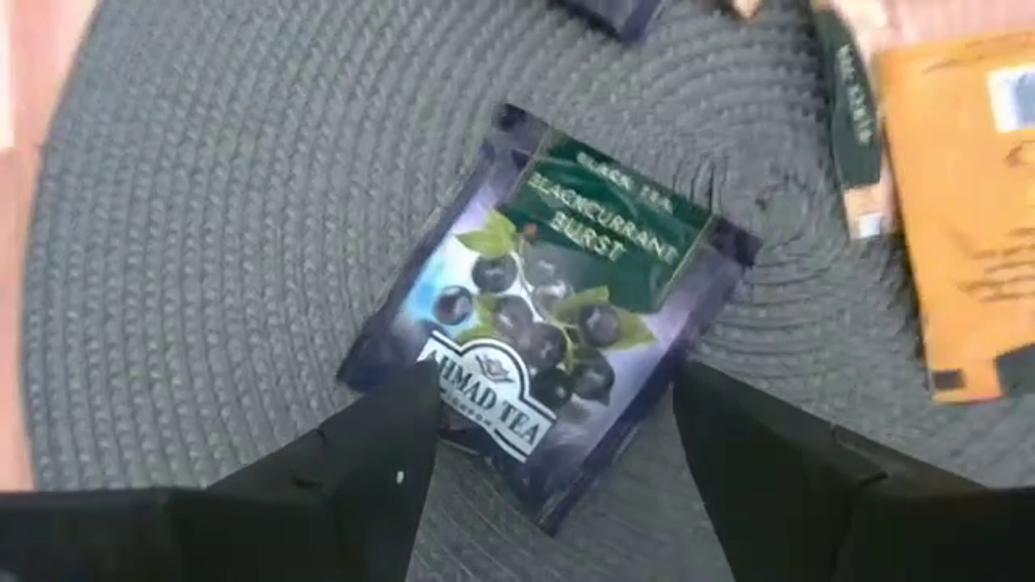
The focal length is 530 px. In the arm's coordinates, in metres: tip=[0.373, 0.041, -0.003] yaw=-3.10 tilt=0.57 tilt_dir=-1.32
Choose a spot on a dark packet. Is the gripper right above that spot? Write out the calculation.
Dark packet: at (573, 272)
Where the gripper would land: (563, 382)
Gap right in the image ≈ 0.002 m
Gap up in the image ≈ 0.023 m
Image right, in the arm's axes = (cos(yaw), sin(yaw)) = (cos(-3.10), sin(-3.10)) = (-0.999, -0.042)
Image up, in the arm's axes = (-sin(yaw), cos(yaw)) = (0.042, -0.999)
Move = gap right × image right + gap up × image up = 0.002 × (-0.999, -0.042) + 0.023 × (0.042, -0.999) = (-0.001, -0.023) m
New position = tip + move = (0.373, 0.041) + (-0.001, -0.023) = (0.372, 0.018) m
Length of the move = √((-0.001)² + (-0.023)²) = 0.023 m
Lined up (within 0.02 m)? 0.023 ≥ 0.02, so no
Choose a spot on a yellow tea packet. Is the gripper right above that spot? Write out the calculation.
Yellow tea packet: at (958, 83)
Where the gripper would land: (563, 382)
Gap right in the image ≈ 0.082 m
Gap up in the image ≈ 0.061 m
Image right, in the arm's axes = (cos(yaw), sin(yaw)) = (cos(-3.10), sin(-3.10)) = (-0.999, -0.042)
Image up, in the arm's axes = (-sin(yaw), cos(yaw)) = (0.042, -0.999)
Move = gap right × image right + gap up × image up = 0.082 × (-0.999, -0.042) + 0.061 × (0.042, -0.999) = (-0.079, -0.064) m
New position = tip + move = (0.373, 0.041) + (-0.079, -0.064) = (0.294, -0.023) m
Length of the move = √((-0.079)² + (-0.064)²) = 0.102 m
Lined up (within 0.02 m)? 0.102 ≥ 0.02, so no
